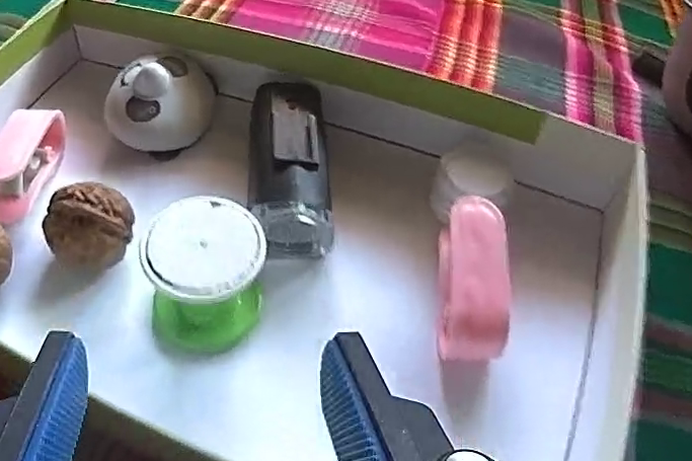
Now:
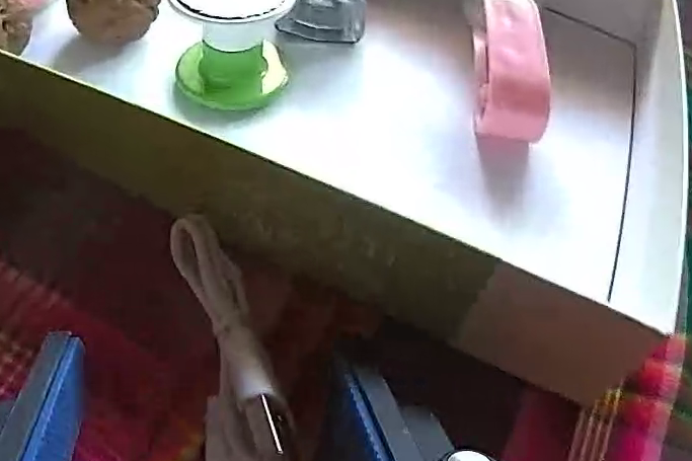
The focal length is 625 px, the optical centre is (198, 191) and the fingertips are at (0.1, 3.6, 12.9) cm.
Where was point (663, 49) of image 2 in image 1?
[627, 236]
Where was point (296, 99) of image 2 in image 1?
[269, 329]
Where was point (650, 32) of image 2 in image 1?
[617, 210]
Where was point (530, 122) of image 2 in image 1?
[489, 346]
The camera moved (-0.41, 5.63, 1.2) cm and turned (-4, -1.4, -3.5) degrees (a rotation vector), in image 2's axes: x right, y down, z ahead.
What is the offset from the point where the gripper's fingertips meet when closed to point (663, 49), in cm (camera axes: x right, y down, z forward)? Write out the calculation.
Match in image 1: (627, 236)
Lens distortion: too large to triangulate
Estimated depth ≈ 14.7 cm
Right of the camera ≈ 14.1 cm
Down from the camera ≈ -4.3 cm
Offset = (right, down, depth) − fingertips = (14.1, -4.3, 14.7) − (0.1, 3.6, 12.9) = (14.0, -7.9, 1.8) cm
Between the fingers? no
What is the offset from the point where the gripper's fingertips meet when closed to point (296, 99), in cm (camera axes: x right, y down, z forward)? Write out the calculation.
Match in image 1: (269, 329)
Lens distortion: small
Without the rotation = (269, 329) rotated by (4, 1.4, 3.5) degrees = (276, 289)
Disparity in y = 289 − 99 = 190 px
Pixels from centre = 289 − 191 = 98 px
Depth = (focal length × move down − pixels from centre × move ahead) ÷ disparity = (625 × 5.63 − 98 × 1.2) ÷ 190 = (3518.75 − 117.6) ÷ 190 = 3401.15 ÷ 190 = 17.9 cm
Right of the camera = (x − centre x) × depth ÷ focal length = (296 − 198) × 17.9 ÷ 625 = 2.8 cm
Down from the camera = (y − centre y) × depth ÷ focal length = (99 − 191) × 17.9 ÷ 625 = -2.6 cm
Offset = (right, down, depth) − fingertips = (2.8, -2.6, 17.9) − (0.1, 3.6, 12.9) = (2.7, -6.2, 5.0) cm
Between the fingers? no
